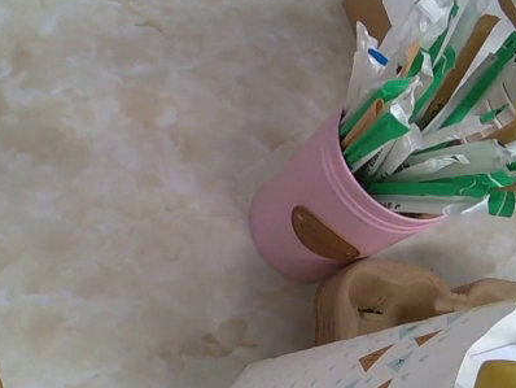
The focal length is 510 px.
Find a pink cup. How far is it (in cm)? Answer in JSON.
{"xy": [314, 225], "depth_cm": 36.5}
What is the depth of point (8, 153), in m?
0.409
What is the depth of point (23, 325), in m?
0.363
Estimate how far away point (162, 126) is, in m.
0.466
